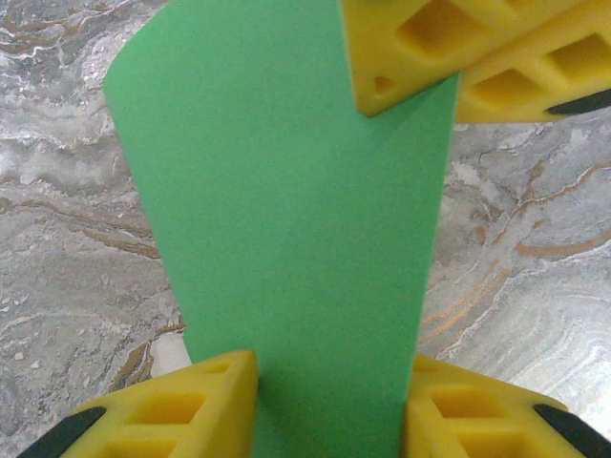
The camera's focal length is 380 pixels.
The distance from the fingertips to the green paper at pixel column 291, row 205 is 4.2 cm.
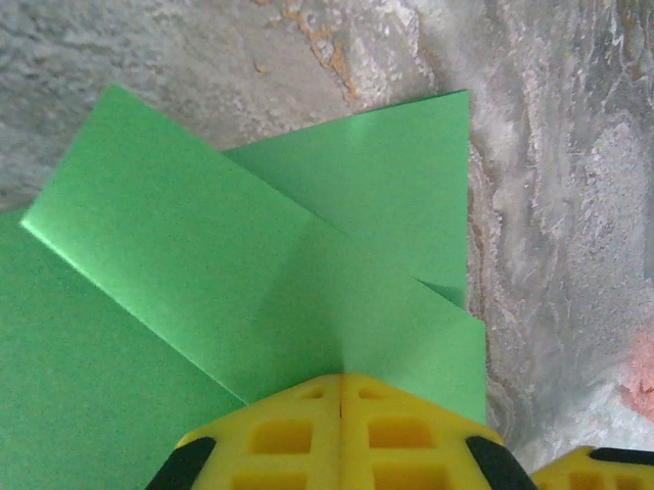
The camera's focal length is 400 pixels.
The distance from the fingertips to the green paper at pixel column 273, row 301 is 3.6 cm.
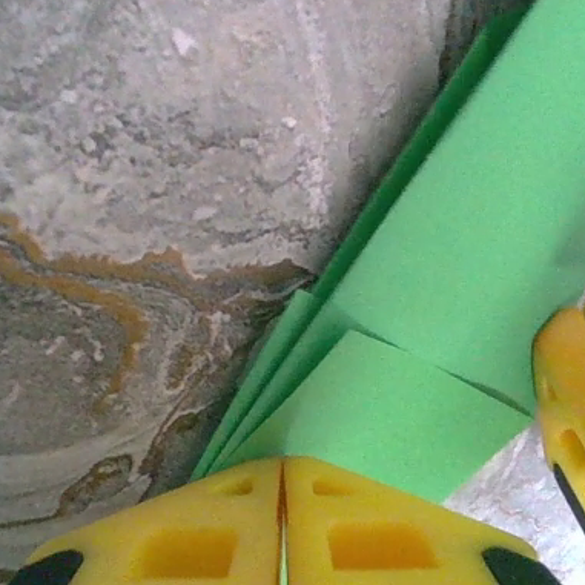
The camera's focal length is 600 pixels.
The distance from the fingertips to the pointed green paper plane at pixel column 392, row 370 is 2.8 cm.
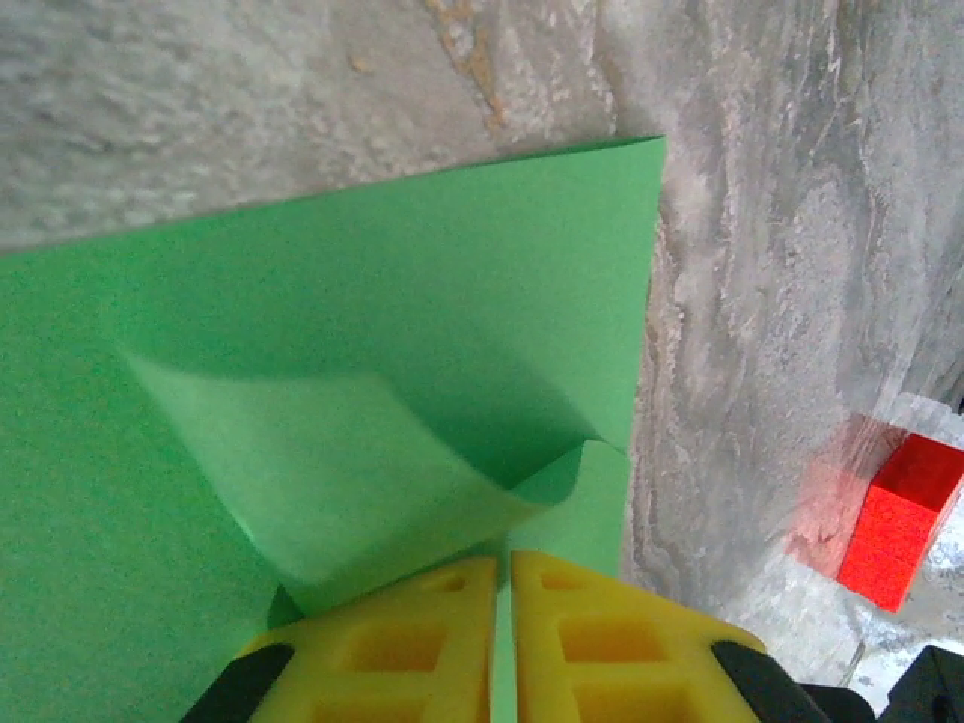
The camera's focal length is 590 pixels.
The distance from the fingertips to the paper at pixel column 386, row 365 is 4.6 cm.
